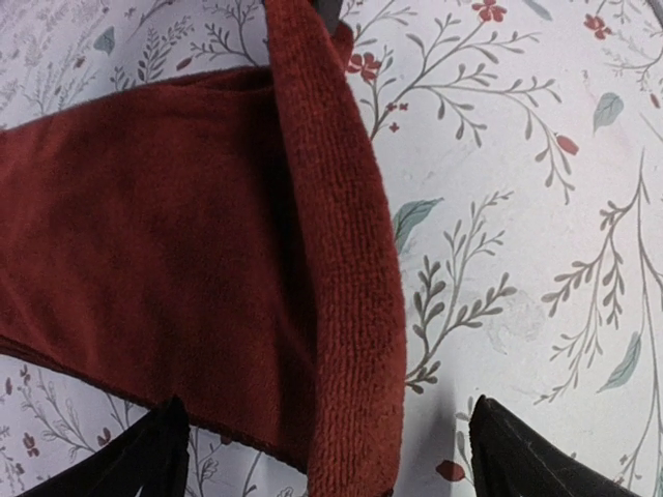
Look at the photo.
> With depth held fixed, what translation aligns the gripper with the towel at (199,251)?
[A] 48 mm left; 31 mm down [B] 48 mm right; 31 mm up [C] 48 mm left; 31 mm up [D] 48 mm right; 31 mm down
[C]
